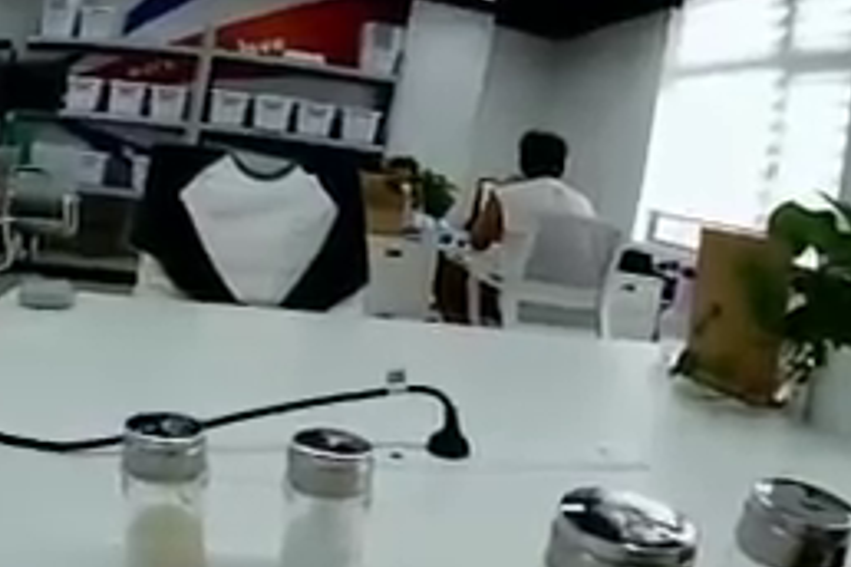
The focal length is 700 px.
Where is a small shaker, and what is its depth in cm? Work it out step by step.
Pixel: (331, 459)
Edge pixels: (285, 514), (364, 520)
Span in pixels = √((364 - 285)² + (520 - 514)²) = 79 px
Actual span ≈ 4.0 cm
Distance from the camera = focal length · actual span / span in pixels = 700 · 4.0 / 79 = 35.4 cm
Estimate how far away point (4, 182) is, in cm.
263.5
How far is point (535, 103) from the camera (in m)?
5.289
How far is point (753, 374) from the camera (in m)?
0.983
